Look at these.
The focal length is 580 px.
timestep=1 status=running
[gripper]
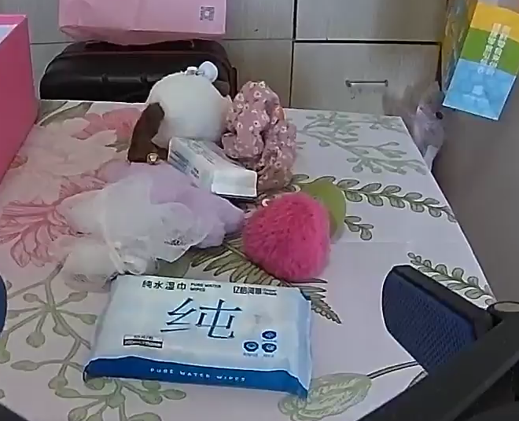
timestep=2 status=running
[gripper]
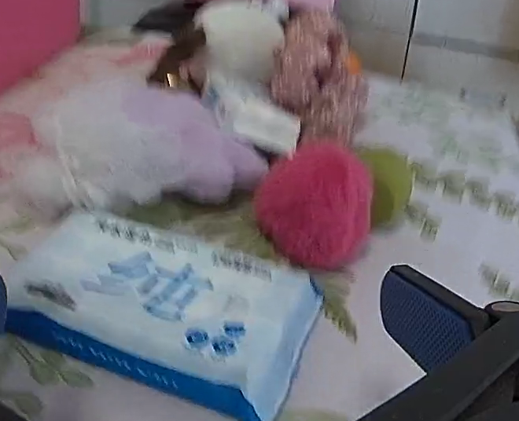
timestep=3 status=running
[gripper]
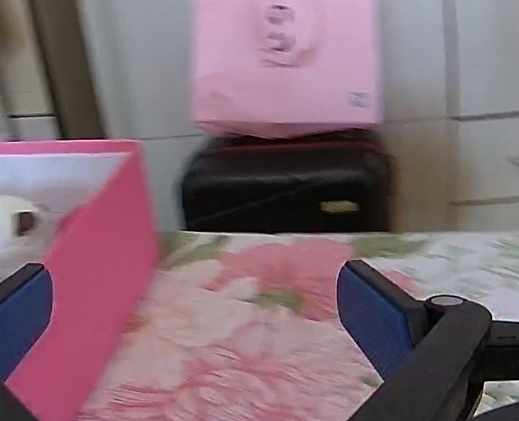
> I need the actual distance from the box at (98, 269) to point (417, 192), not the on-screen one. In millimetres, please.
901 mm
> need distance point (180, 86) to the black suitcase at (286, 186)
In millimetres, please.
332 mm
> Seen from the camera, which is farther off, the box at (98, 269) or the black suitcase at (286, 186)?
The black suitcase
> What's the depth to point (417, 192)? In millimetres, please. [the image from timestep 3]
1170 mm
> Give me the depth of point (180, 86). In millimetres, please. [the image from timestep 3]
1120 mm
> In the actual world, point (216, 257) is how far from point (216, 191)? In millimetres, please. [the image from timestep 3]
482 mm
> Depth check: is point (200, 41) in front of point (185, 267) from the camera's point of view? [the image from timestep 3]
No
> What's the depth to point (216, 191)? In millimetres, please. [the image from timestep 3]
970 mm
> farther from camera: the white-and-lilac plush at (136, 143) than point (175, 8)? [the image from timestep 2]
No
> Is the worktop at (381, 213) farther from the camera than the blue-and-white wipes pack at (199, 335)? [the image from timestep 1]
Yes
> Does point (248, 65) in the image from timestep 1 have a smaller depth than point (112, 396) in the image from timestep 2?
No
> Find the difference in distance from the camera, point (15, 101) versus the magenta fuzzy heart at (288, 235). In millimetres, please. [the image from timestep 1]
115 mm
